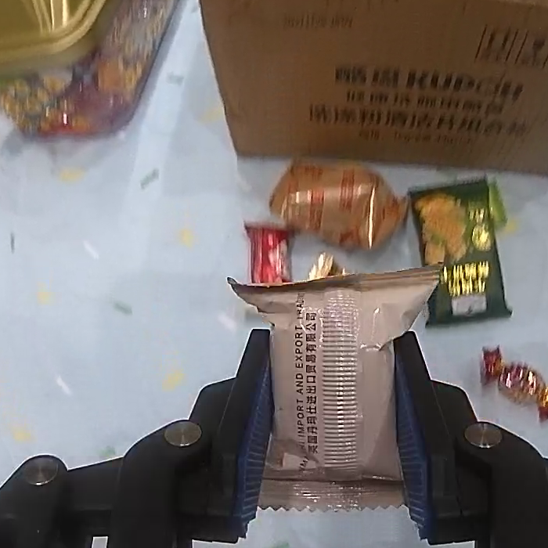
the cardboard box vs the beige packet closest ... The beige packet
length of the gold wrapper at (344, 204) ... 74mm
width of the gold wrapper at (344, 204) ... 49mm
